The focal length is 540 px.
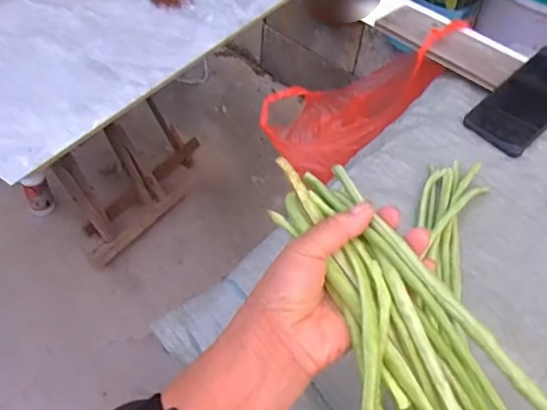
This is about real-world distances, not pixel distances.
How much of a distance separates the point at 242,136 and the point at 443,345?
1.41m

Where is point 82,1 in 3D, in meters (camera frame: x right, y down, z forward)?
(-0.437, -0.468, 1.197)

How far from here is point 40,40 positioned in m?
1.10

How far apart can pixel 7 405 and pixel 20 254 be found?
385 millimetres

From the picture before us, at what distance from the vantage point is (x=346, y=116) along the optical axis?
0.94 meters

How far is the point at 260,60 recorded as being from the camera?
1.87 meters

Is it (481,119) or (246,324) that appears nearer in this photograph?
(246,324)

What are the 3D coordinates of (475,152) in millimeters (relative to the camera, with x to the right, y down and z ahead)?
(237, -63, 632)

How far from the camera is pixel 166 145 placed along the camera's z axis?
1662 mm

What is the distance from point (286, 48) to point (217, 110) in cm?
33.8

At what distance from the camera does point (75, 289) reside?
127.9 centimetres

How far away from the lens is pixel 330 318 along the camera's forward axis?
34.6 centimetres

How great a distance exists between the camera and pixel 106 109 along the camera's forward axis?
943 millimetres

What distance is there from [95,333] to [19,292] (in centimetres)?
21.0

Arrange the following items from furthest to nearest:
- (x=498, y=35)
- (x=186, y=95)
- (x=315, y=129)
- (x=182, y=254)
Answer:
(x=186, y=95) > (x=182, y=254) > (x=498, y=35) > (x=315, y=129)

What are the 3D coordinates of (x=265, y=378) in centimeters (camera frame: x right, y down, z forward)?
(-0.5, 10.1, 32.1)

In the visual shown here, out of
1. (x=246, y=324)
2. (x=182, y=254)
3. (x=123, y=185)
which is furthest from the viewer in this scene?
(x=123, y=185)

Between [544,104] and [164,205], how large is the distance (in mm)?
1006

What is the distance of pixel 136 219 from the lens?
1.40 metres

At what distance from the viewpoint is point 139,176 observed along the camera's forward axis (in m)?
1.39

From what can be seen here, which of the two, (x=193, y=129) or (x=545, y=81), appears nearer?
(x=545, y=81)

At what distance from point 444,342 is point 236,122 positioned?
4.790 ft

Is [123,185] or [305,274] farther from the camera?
[123,185]
